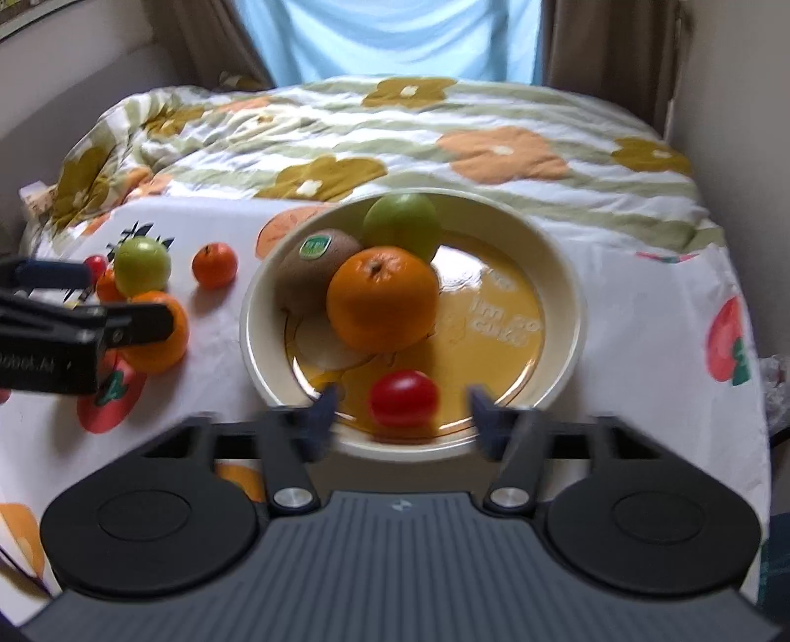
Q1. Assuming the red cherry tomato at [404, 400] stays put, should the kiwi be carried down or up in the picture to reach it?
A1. Down

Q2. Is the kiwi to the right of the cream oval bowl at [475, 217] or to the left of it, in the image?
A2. Left

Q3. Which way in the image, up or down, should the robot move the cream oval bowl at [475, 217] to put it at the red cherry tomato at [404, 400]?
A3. Down

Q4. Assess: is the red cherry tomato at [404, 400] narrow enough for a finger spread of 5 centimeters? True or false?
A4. True

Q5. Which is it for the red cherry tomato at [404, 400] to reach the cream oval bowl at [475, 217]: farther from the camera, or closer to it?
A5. Farther

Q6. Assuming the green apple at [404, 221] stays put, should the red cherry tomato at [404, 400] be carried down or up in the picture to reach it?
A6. Up

